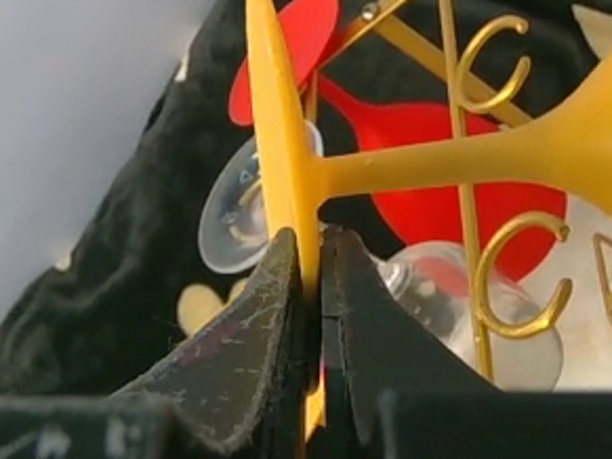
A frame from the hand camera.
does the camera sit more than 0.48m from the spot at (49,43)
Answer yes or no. yes
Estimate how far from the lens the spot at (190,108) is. 0.668m
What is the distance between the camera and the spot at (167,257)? 0.669m
